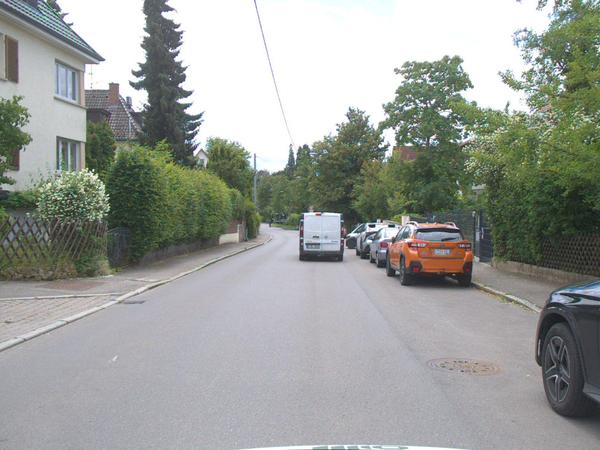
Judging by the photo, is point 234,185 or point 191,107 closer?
point 191,107

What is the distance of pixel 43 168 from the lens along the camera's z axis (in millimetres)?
21811

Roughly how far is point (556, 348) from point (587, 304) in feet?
2.57

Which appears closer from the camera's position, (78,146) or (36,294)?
(36,294)

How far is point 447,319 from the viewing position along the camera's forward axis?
994 centimetres

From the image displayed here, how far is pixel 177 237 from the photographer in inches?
938

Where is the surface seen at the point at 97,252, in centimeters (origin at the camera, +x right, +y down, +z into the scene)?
(-532, 70, 1622)

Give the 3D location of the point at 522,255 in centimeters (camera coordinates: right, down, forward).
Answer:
(646, 85, 1728)

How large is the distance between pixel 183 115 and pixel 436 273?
2326 cm

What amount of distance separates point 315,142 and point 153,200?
59313mm

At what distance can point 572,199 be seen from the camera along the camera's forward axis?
13387 mm

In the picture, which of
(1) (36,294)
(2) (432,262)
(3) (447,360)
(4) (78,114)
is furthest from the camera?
(4) (78,114)

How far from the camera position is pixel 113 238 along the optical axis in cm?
1986

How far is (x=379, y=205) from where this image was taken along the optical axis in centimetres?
5905

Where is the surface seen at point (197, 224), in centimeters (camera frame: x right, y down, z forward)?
(-455, -2, 2706)

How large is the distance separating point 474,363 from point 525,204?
10294 millimetres

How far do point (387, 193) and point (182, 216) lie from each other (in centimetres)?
3494

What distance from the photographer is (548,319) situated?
5.29 m

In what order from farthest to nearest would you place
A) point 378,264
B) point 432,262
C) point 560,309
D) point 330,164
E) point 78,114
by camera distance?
point 330,164, point 78,114, point 378,264, point 432,262, point 560,309

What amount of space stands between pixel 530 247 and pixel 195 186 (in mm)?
15042

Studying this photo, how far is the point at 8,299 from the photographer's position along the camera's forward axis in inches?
456

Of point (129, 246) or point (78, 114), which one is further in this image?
point (78, 114)

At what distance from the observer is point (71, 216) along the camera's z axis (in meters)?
16.0
